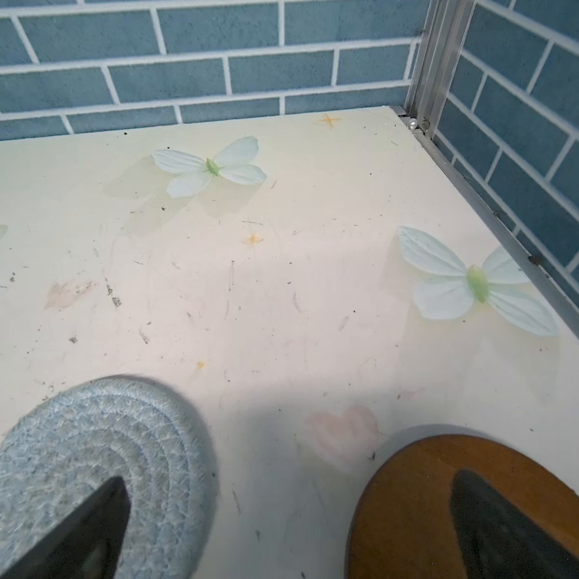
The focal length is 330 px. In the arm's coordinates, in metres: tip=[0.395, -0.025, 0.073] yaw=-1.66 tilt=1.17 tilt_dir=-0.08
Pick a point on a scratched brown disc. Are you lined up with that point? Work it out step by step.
Scratched brown disc: pixel (401, 539)
Spot straight below the gripper: (285, 524)
Offset right in the image ≈ 0.047 m
Offset up in the image ≈ -0.006 m
Image right, in the arm's axes = (cos(yaw), sin(yaw)) = (cos(-1.66), sin(-1.66)) = (-0.089, -0.996)
Image up, in the arm's axes = (-sin(yaw), cos(yaw)) = (0.996, -0.089)
Move = offset right · image right + offset up · image up = 0.047 · (-0.089, -0.996) + (-0.006) · (0.996, -0.089) = (-0.010, -0.046) m
Goal = tip + move = (0.395, -0.025) + (-0.010, -0.046) = (0.385, -0.071) m
Distance to move = √((-0.010)² + (-0.046)²) = 0.047 m
Lined up (within 0.02 m)? 0.047 ≥ 0.02, so no
